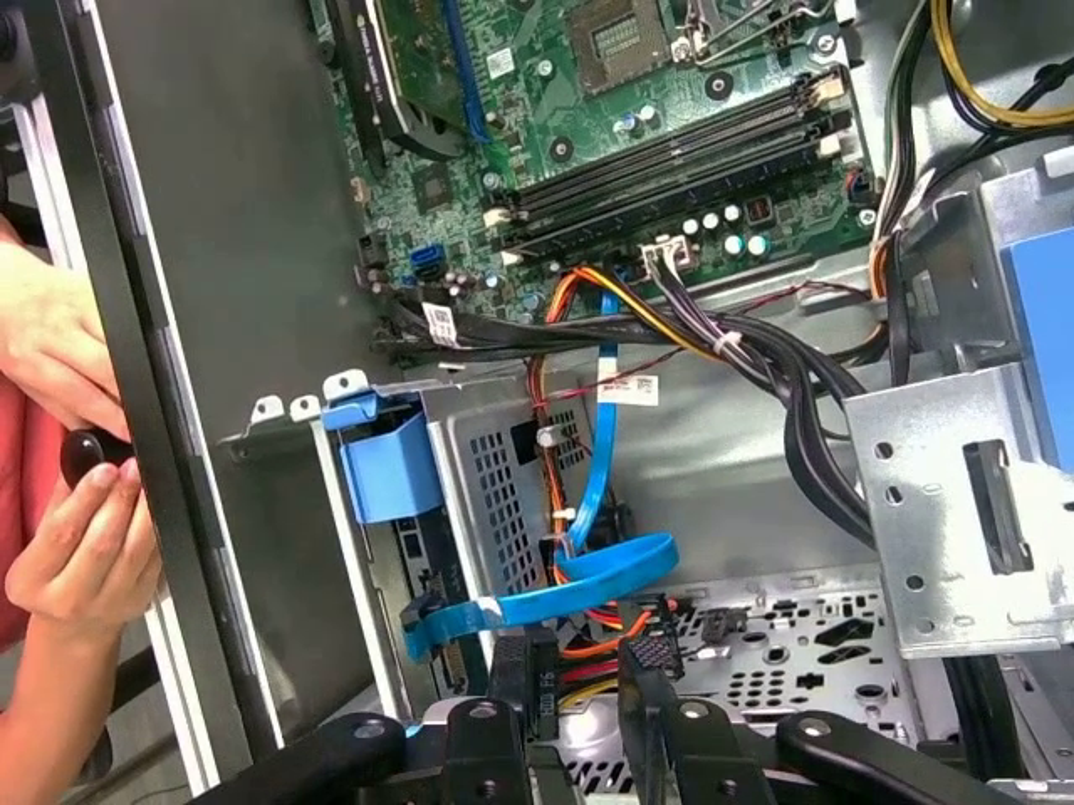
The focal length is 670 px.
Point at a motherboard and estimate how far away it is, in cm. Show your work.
Position in the image: (531, 138)
Endpoints: (349, 161), (866, 161)
Size in the image = 866 − 349 = 517 px
True size ≈ 25.6 cm
Distance = focal length × true size ÷ size in the image = 670 × 25.6 ÷ 517 = 33.2 cm
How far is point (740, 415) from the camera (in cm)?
31.6
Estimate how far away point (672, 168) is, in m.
0.290
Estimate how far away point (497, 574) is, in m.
0.224
